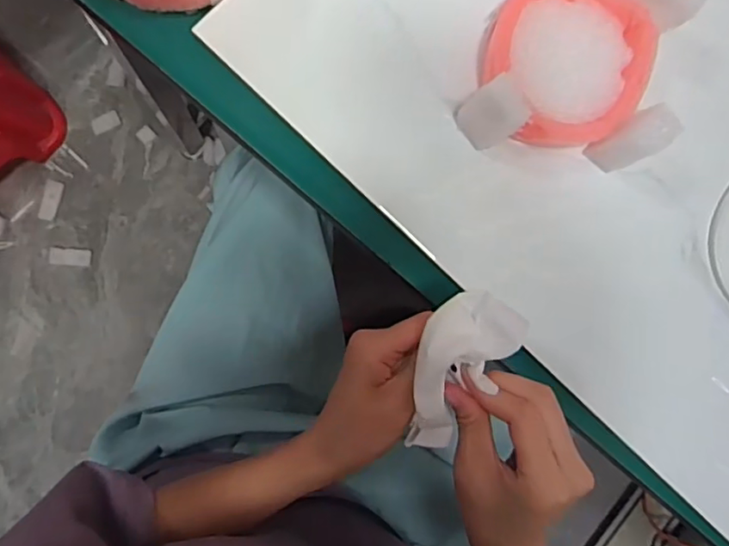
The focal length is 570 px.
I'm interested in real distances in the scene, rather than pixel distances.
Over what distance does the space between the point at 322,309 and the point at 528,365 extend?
0.743ft

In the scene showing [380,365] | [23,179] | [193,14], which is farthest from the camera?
[23,179]

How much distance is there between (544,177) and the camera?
36.8 centimetres

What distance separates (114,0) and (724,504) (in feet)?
1.643

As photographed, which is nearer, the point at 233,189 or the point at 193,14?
the point at 193,14

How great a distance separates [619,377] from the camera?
373 mm

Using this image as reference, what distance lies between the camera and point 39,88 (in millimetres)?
1026

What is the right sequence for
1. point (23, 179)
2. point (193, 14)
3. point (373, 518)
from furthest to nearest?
point (23, 179), point (373, 518), point (193, 14)

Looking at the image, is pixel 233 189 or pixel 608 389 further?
pixel 233 189

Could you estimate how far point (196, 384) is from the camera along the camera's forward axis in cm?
50.2

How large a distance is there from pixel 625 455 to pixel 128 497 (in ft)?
1.016

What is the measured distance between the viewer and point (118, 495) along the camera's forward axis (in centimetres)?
33.3

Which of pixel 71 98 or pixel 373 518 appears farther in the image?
pixel 71 98

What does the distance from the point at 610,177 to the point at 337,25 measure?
0.202 meters

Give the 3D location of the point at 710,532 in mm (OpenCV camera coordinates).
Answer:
(225, 169, 382)

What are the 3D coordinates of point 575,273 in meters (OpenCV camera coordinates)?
(0.135, 0.000, 0.370)

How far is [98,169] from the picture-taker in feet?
3.459

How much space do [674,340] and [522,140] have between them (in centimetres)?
16.4

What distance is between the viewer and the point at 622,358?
1.230 feet

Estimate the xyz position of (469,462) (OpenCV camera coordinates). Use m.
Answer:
(0.054, 0.098, 0.300)

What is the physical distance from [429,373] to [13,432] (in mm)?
1007

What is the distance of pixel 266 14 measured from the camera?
0.350 metres

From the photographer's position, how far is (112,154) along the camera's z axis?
1.054m
